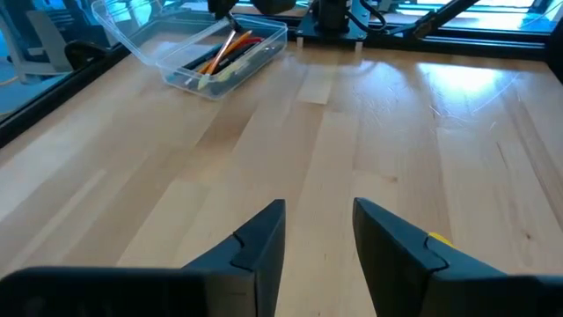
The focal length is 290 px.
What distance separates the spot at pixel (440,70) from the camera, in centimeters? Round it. 46 cm
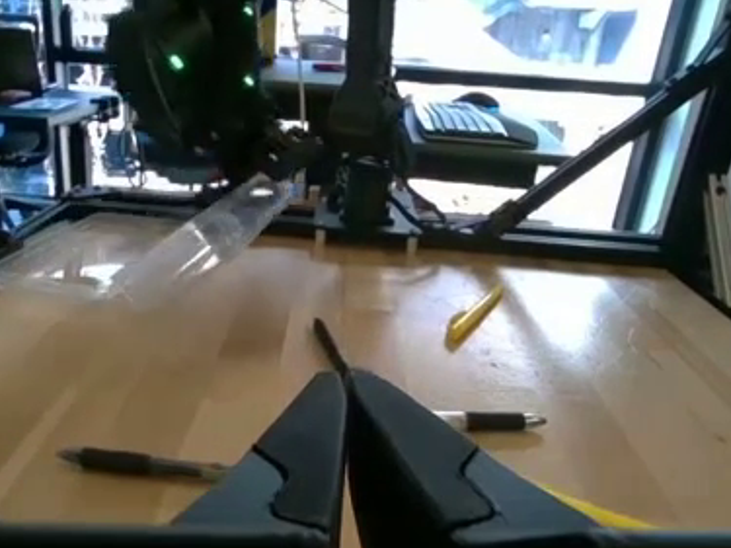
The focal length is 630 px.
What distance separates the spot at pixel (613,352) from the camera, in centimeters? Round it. 58 cm
